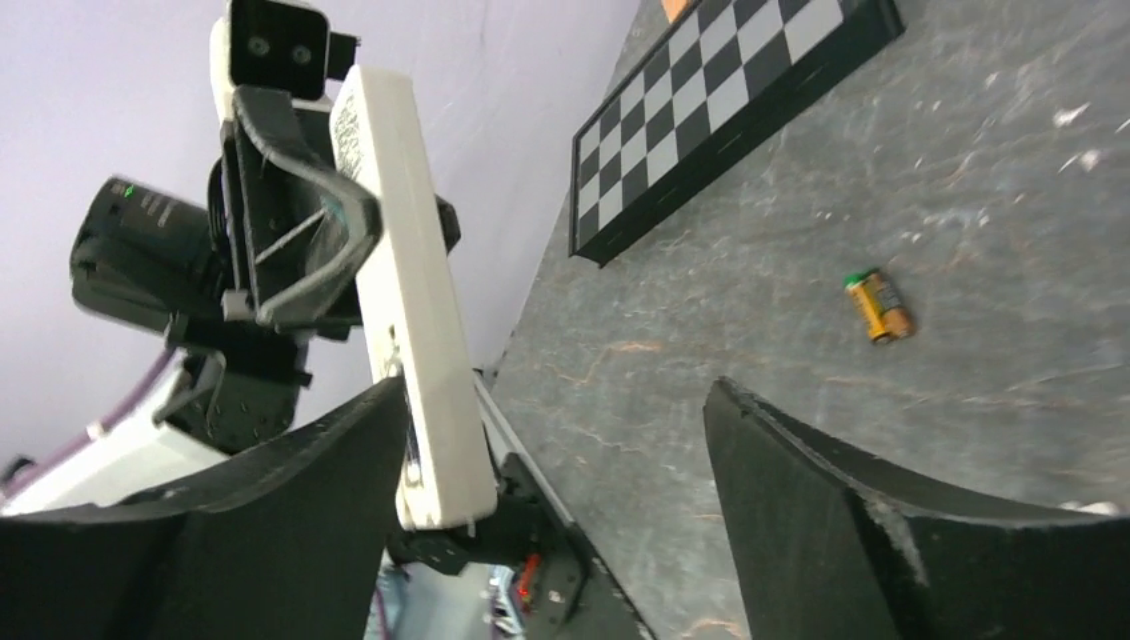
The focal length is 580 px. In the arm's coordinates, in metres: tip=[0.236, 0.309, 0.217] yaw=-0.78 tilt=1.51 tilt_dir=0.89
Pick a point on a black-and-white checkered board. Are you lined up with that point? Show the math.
Black-and-white checkered board: pixel (740, 40)
Spot straight below the gripper: (974, 500)
Gap right in the picture ≈ -0.019 m
Gap up in the picture ≈ 0.327 m
Picture right, in the arm's axes = (cos(yaw), sin(yaw)) = (cos(-0.78), sin(-0.78)) = (0.711, -0.703)
Picture up, in the arm's axes = (-sin(yaw), cos(yaw)) = (0.703, 0.711)
Move = gap right · picture right + gap up · picture up = -0.019 · (0.711, -0.703) + 0.327 · (0.703, 0.711) = (0.216, 0.246) m
Goal = tip + move = (0.236, 0.309) + (0.216, 0.246) = (0.452, 0.555) m
Distance to move = √(0.216² + 0.246²) = 0.327 m
Lined up (within 0.02 m)? 0.327 ≥ 0.02, so no
